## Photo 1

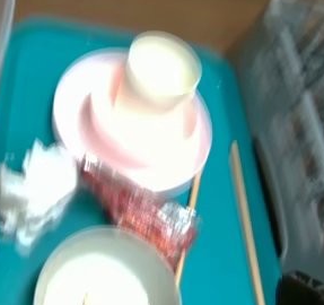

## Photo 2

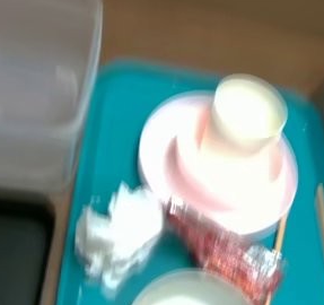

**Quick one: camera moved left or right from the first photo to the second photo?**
left

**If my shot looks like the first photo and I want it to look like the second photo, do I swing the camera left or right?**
left

